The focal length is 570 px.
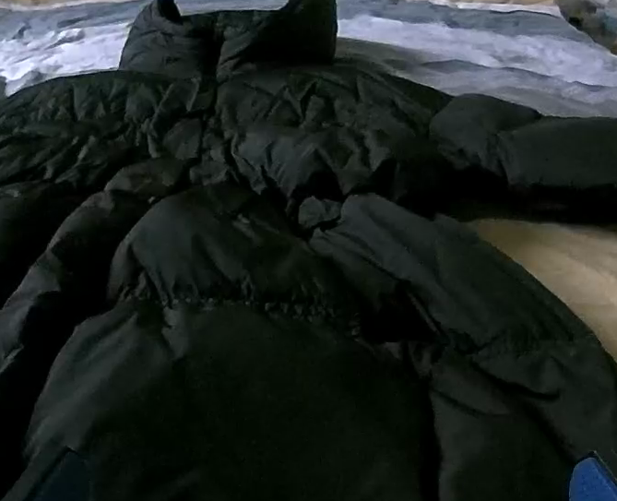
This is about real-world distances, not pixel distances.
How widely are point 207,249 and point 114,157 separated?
0.655 ft

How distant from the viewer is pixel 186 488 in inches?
7.23

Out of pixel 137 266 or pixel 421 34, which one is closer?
pixel 137 266

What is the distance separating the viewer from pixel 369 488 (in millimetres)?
196

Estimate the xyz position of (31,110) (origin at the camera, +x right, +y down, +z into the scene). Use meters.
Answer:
(-0.306, -0.158, 0.566)

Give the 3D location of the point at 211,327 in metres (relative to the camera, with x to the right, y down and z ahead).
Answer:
(-0.043, 0.034, 0.248)

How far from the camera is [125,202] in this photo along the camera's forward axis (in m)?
0.355

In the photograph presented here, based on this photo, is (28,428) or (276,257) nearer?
(28,428)

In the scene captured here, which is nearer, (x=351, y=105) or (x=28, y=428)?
(x=28, y=428)

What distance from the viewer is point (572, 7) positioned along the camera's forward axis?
1.800m

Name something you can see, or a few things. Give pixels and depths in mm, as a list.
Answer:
- long black quilted puffer coat [243,320]: 255 mm

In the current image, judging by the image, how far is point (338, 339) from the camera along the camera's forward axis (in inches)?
10.14

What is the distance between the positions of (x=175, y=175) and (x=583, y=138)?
0.341 metres

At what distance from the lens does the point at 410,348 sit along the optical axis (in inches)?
10.85

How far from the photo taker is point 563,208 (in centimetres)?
43.7

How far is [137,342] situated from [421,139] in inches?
10.99

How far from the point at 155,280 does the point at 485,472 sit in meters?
0.184

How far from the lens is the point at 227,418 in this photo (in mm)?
209
